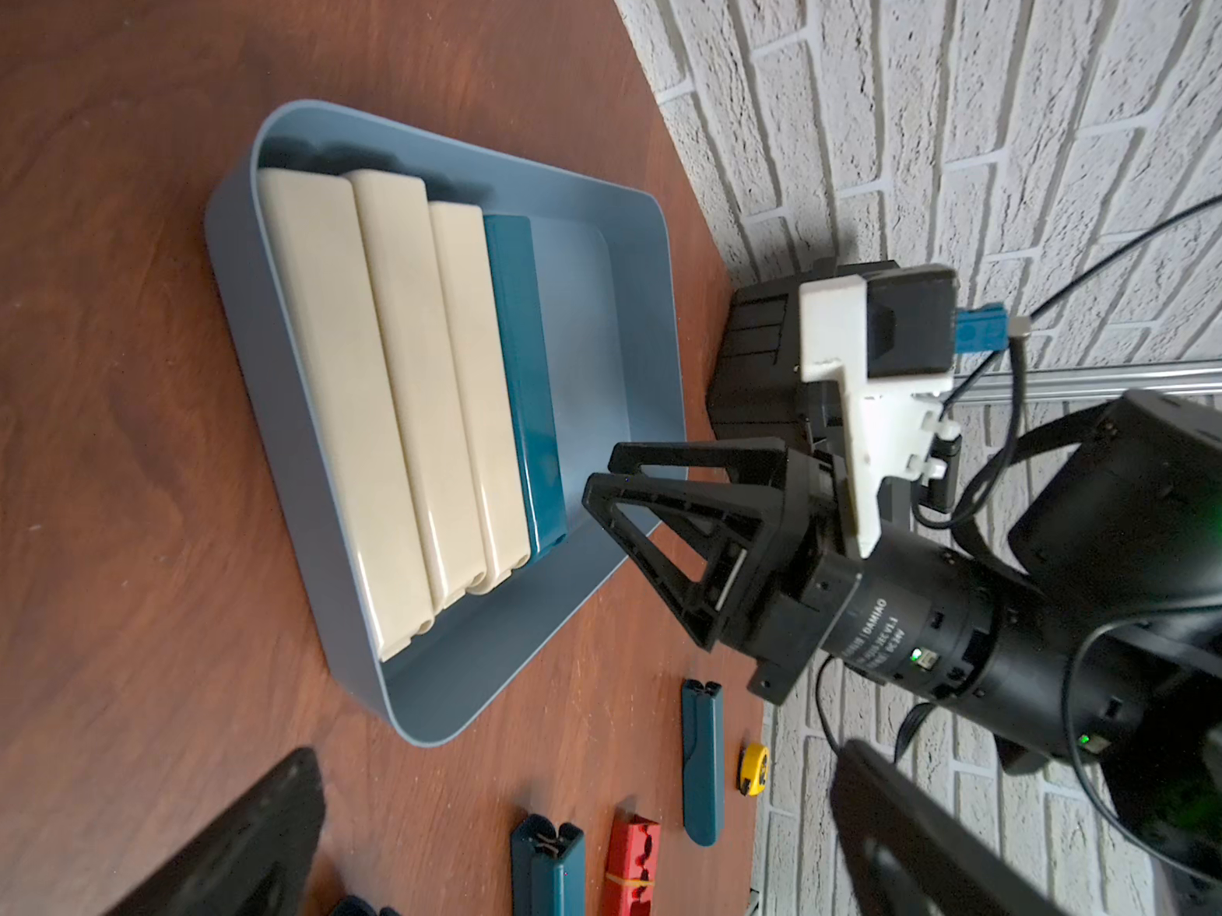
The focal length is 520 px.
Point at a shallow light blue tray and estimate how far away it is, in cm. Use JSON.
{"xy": [598, 223], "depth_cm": 34.1}
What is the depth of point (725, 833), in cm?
62.4
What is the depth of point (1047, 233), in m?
0.554
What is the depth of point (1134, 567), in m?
0.164
